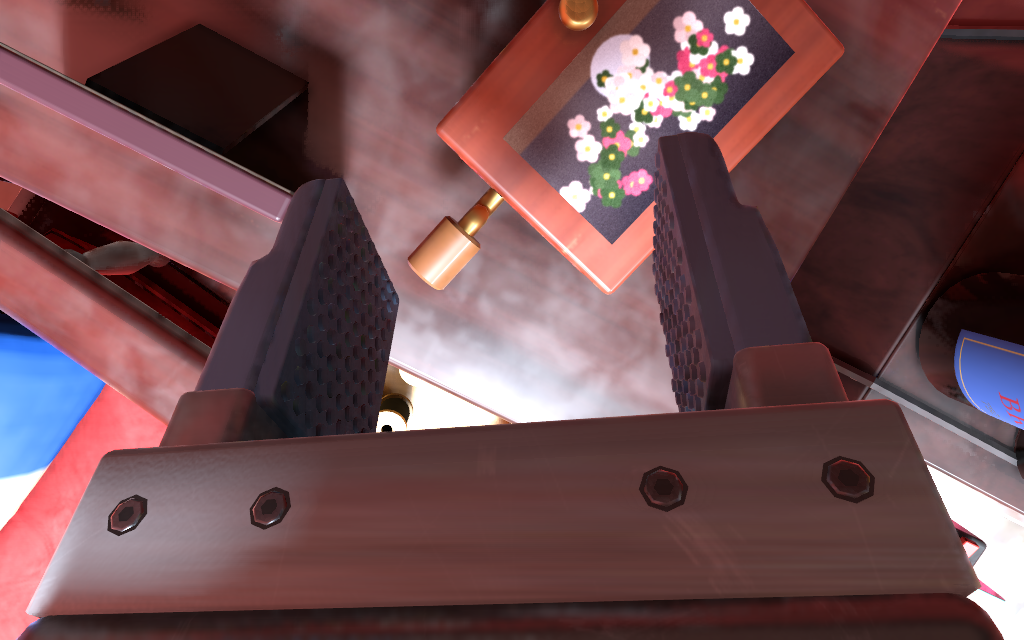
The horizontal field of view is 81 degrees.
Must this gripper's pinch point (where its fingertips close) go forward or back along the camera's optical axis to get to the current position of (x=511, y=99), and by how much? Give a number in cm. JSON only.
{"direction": "forward", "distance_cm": 10.0}

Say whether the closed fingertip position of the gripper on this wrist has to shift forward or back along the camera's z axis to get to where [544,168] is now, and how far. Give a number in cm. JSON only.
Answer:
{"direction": "forward", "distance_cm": 10.5}

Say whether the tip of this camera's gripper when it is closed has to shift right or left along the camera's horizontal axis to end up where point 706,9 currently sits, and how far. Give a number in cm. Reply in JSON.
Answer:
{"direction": "right", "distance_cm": 7.3}

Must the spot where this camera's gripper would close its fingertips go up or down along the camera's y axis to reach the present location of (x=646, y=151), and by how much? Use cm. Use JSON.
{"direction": "up", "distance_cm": 4.6}

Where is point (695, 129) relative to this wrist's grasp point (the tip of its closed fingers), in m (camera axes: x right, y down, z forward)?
(0.072, -0.055, 0.104)

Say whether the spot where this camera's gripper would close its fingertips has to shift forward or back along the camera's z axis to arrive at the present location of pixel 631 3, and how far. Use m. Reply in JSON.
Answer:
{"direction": "forward", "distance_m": 0.094}

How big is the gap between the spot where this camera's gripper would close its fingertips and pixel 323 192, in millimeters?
39

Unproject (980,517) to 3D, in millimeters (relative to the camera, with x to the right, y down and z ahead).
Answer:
(863, 364, 1109)

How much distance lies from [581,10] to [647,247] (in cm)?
9.1

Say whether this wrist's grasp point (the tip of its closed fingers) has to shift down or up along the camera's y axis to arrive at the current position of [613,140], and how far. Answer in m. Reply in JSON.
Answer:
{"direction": "up", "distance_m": 0.050}

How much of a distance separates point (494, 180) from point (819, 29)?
0.136 metres

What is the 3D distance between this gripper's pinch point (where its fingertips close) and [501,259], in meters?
0.183

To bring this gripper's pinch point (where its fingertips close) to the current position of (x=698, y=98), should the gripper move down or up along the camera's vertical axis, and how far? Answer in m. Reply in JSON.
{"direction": "up", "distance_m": 0.066}

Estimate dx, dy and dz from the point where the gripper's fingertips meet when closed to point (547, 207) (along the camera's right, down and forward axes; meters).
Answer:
(0.014, -0.025, 0.108)

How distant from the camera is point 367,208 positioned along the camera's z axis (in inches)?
11.98

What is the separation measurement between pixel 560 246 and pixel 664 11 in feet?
0.313

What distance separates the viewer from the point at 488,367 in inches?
12.73

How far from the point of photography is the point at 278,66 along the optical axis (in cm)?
28.9

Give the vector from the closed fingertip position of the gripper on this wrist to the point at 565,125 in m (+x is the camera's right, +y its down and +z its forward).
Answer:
(0.021, -0.055, 0.102)

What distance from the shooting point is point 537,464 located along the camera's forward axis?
0.066m
